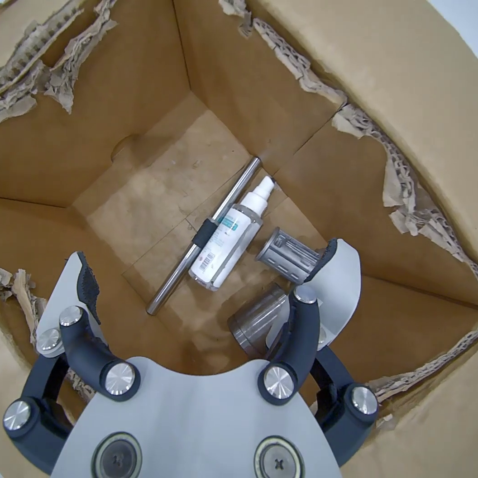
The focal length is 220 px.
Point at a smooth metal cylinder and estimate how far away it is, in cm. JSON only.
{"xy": [253, 324], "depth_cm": 22.1}
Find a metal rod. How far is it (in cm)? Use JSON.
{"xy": [206, 232], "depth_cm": 25.3}
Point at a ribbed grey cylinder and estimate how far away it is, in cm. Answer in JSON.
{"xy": [288, 255], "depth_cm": 21.6}
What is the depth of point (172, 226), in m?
0.27
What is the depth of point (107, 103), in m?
0.19
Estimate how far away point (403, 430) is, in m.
0.10
